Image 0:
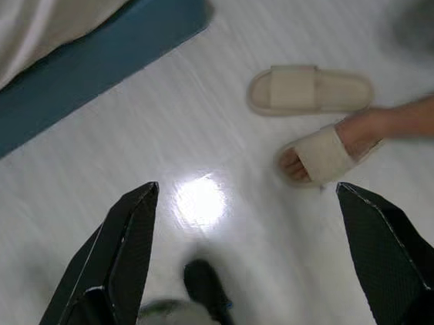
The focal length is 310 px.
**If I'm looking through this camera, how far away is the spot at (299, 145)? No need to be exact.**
roughly 0.57m

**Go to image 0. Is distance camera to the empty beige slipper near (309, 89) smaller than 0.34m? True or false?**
false

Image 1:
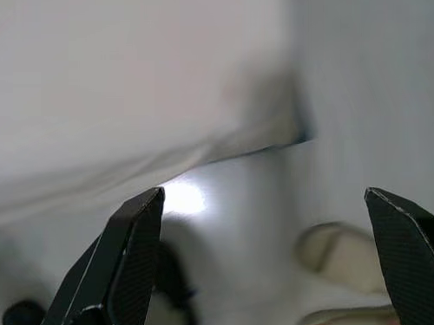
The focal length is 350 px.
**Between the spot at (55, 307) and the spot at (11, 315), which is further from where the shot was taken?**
the spot at (11, 315)

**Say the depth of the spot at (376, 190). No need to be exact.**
roughly 0.11m

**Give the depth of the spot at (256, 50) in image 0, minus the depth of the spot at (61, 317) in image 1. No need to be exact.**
0.58m

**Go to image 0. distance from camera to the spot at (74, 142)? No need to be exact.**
roughly 0.66m

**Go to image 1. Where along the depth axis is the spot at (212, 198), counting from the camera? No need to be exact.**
roughly 0.62m

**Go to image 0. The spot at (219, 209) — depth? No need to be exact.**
roughly 0.63m

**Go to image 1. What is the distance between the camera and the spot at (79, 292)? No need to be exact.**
roughly 0.07m

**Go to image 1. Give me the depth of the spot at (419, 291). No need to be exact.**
roughly 0.08m

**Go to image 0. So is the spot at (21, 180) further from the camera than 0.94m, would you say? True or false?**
false

